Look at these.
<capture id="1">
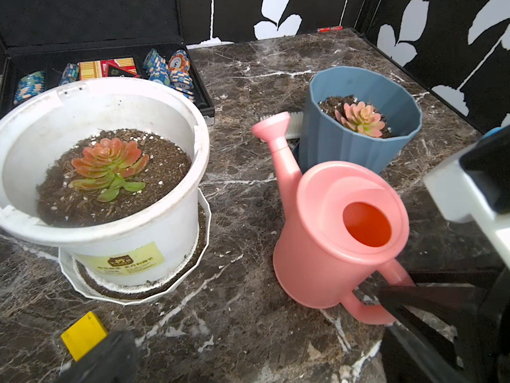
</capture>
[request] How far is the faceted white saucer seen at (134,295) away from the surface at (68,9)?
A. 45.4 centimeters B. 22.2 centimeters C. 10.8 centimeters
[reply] A. 45.4 centimeters
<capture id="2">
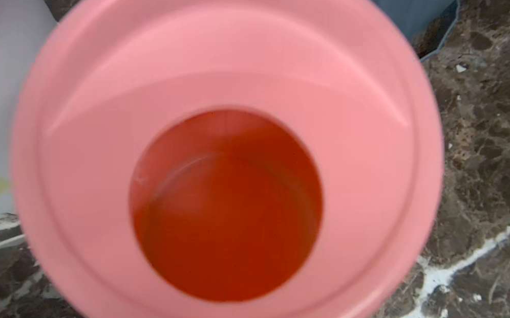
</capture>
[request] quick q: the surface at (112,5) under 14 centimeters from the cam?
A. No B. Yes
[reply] B. Yes
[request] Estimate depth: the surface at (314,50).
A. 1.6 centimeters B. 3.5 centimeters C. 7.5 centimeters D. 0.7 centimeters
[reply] C. 7.5 centimeters
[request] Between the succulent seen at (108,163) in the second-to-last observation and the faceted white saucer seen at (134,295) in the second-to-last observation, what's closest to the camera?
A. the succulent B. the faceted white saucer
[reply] A. the succulent
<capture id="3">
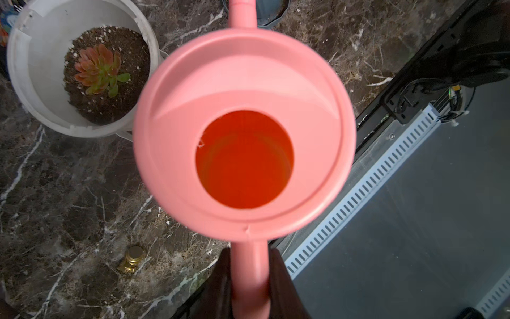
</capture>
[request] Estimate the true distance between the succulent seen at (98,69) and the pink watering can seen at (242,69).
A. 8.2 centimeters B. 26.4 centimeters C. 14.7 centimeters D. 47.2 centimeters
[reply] B. 26.4 centimeters
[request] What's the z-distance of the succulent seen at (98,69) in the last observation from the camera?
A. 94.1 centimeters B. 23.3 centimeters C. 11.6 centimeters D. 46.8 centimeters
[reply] B. 23.3 centimeters
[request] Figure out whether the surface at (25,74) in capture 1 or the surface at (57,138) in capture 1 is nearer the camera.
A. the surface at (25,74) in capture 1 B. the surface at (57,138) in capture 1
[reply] B. the surface at (57,138) in capture 1
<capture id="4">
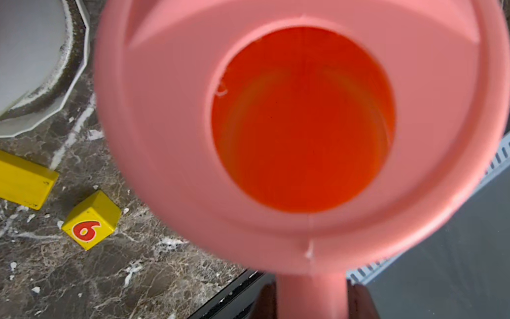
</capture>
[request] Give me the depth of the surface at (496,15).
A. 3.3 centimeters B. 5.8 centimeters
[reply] B. 5.8 centimeters
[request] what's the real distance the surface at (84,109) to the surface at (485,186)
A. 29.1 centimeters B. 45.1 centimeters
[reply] B. 45.1 centimeters
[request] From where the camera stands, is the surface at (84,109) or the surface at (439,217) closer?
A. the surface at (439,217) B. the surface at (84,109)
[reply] A. the surface at (439,217)
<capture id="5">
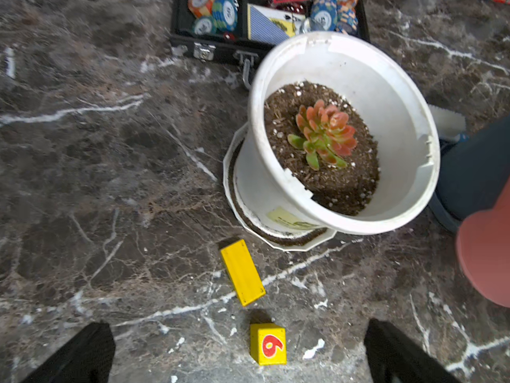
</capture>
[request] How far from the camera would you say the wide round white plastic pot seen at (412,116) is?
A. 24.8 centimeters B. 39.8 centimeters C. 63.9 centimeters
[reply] A. 24.8 centimeters
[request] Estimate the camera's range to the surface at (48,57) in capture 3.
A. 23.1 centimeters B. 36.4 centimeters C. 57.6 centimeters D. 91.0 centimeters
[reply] A. 23.1 centimeters
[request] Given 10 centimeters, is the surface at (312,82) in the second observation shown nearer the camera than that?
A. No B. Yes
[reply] B. Yes
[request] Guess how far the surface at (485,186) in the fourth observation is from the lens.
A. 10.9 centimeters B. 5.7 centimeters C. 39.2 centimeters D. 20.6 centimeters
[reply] C. 39.2 centimeters
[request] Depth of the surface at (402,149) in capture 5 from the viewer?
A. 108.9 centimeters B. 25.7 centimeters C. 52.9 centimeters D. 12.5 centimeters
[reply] B. 25.7 centimeters
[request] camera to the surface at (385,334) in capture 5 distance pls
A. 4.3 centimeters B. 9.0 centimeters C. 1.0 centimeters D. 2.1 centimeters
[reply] B. 9.0 centimeters
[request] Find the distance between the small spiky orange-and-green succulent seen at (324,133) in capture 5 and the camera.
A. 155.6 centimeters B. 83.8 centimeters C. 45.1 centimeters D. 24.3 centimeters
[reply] D. 24.3 centimeters
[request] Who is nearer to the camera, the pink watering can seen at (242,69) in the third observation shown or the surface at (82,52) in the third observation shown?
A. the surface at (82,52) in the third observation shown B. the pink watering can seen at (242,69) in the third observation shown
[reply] B. the pink watering can seen at (242,69) in the third observation shown
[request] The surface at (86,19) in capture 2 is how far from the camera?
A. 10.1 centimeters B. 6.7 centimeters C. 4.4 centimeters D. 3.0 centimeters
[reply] B. 6.7 centimeters
